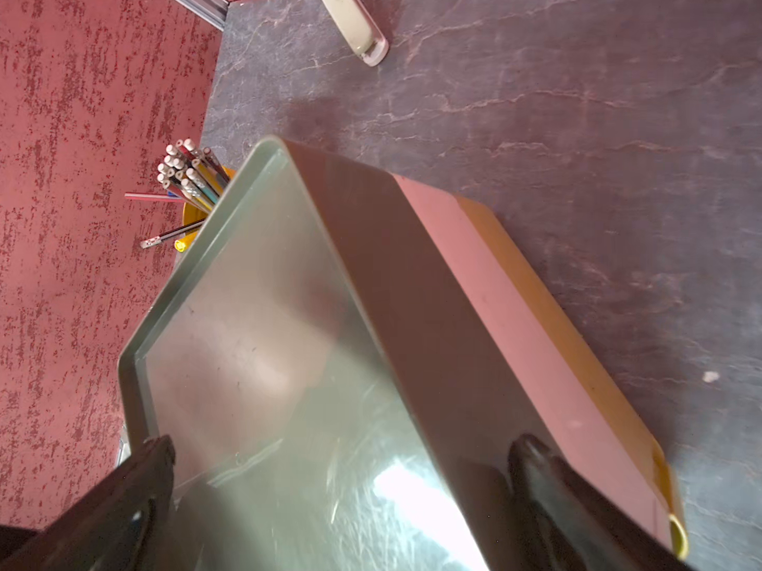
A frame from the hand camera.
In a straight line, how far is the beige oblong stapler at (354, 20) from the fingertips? around 38.4 centimetres
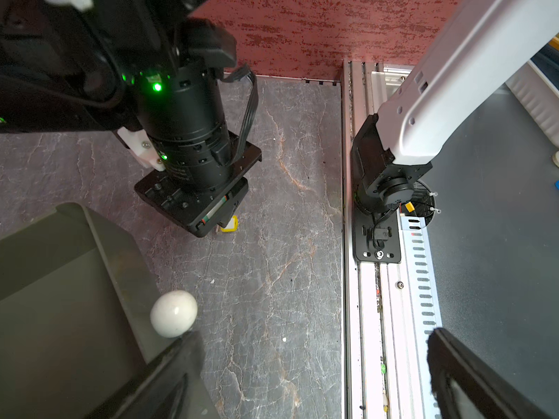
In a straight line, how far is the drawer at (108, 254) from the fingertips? around 14.8 centimetres
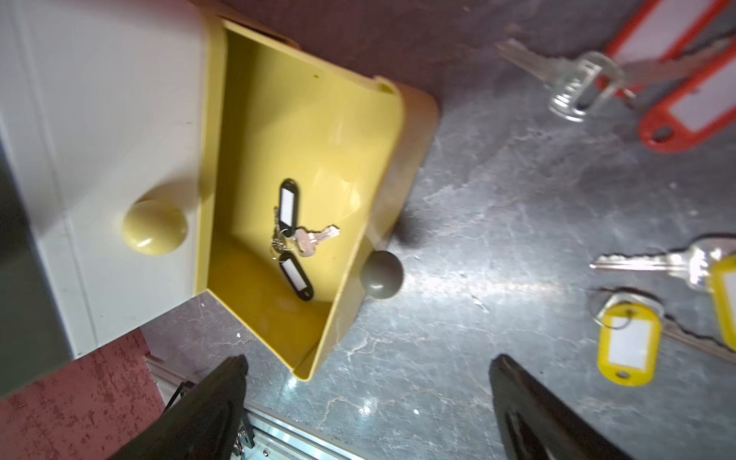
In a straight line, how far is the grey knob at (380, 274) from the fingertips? around 6.3 centimetres
